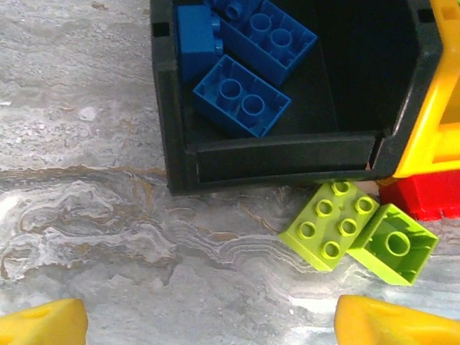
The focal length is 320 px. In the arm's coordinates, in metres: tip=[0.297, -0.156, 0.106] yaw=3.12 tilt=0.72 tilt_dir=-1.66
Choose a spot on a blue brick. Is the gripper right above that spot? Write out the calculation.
Blue brick: pixel (271, 42)
Where the gripper would land: (198, 300)
Offset right in the picture ≈ 0.042 m
Offset up in the picture ≈ 0.150 m
Picture right, in the arm's axes = (cos(yaw), sin(yaw)) = (cos(3.12), sin(3.12)) = (-1.000, 0.022)
Picture up, in the arm's axes = (-sin(yaw), cos(yaw)) = (-0.022, -1.000)
Move = offset right · picture right + offset up · picture up = 0.042 · (-1.000, 0.022) + 0.150 · (-0.022, -1.000) = (-0.045, -0.149) m
Goal = tip + move = (0.297, -0.156) + (-0.045, -0.149) = (0.252, -0.305) m
Length of the move = √((-0.045)² + (-0.149)²) = 0.156 m
Lined up (within 0.02 m)? 0.156 ≥ 0.02, so no
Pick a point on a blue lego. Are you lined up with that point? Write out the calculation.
Blue lego: pixel (231, 97)
Where the gripper would land: (198, 300)
Offset right in the picture ≈ 0.018 m
Offset up in the picture ≈ 0.118 m
Picture right, in the arm's axes = (cos(yaw), sin(yaw)) = (cos(3.12), sin(3.12)) = (-1.000, 0.022)
Picture up, in the arm's axes = (-sin(yaw), cos(yaw)) = (-0.022, -1.000)
Move = offset right · picture right + offset up · picture up = 0.018 · (-1.000, 0.022) + 0.118 · (-0.022, -1.000) = (-0.021, -0.118) m
Goal = tip + move = (0.297, -0.156) + (-0.021, -0.118) = (0.276, -0.274) m
Length of the move = √((-0.021)² + (-0.118)²) = 0.120 m
Lined up (within 0.02 m)? 0.120 ≥ 0.02, so no
